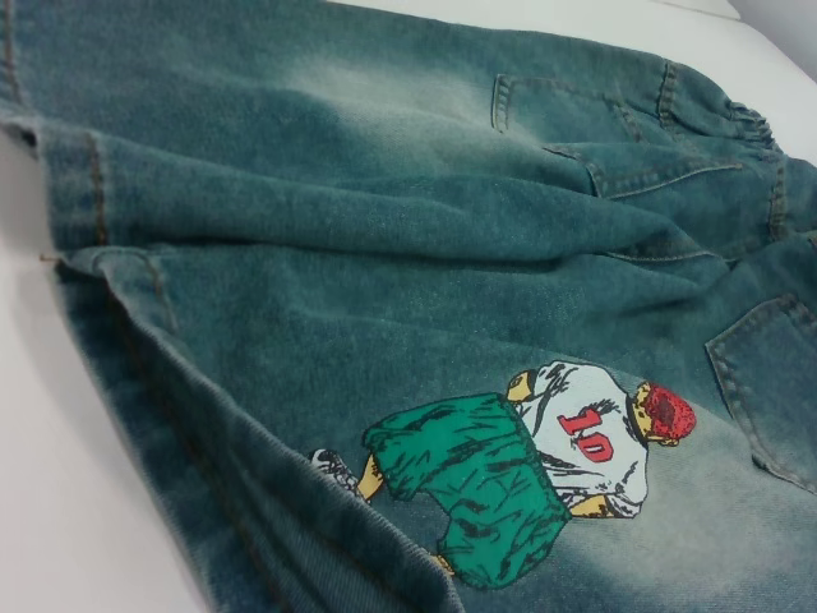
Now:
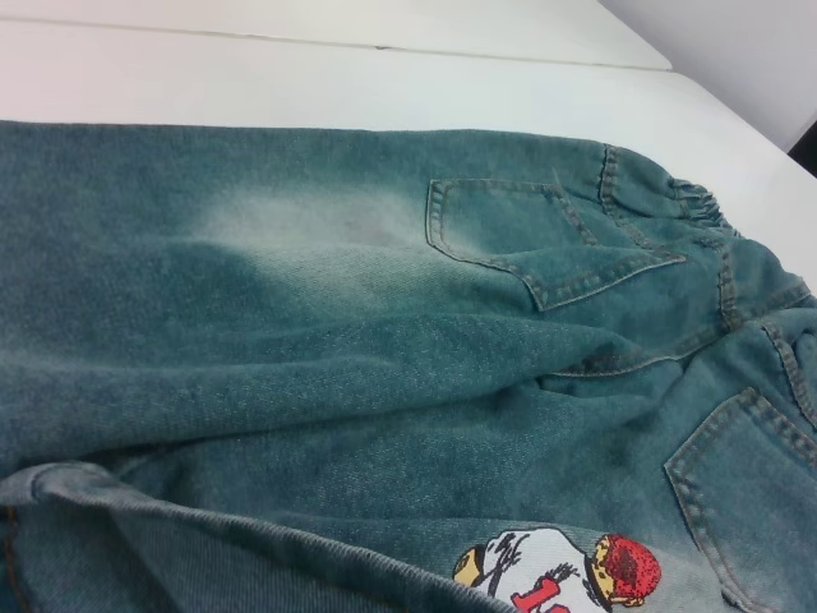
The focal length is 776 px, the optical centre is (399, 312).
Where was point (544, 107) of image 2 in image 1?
[608, 30]
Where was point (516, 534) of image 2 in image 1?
[566, 365]
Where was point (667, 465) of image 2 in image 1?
[708, 344]
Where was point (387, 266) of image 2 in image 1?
[456, 136]
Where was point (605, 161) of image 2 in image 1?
[665, 76]
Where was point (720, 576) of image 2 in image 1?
[751, 443]
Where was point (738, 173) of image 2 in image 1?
[794, 115]
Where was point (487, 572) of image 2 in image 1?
[537, 394]
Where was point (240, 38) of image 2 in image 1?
out of view
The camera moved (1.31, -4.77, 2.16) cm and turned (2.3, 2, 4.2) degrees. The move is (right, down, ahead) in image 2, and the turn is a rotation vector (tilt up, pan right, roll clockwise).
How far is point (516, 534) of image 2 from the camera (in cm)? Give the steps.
In image 1: (566, 365)
Lens distortion: small
Without the rotation = (566, 365) rotated by (-2.3, -2, -4.2) degrees = (543, 385)
Shift in y = 385 - 534 = -149 px
Pixels from centre = 385 - 312 = 73 px
Depth = (focal length * move down - pixels from centre * move ahead) / shift = (776 * (-4.77) - 73 * 2.16) / (-149) = (-3701.52 - 157.68) / (-149) = -3859.2 / (-149) = 25.9 cm
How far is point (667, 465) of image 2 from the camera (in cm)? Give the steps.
In image 1: (708, 344)
Lens distortion: small
Without the rotation = (708, 344) rotated by (-2.3, -2, -4.2) degrees = (680, 353)
Shift in y = 353 - 465 = -112 px
Pixels from centre = 353 - 312 = 41 px
Depth = (focal length * move down - pixels from centre * move ahead) / shift = (776 * (-4.77) - 41 * 2.16) / (-112) = (-3701.52 - 88.56) / (-112) = -3790.08 / (-112) = 33.8 cm
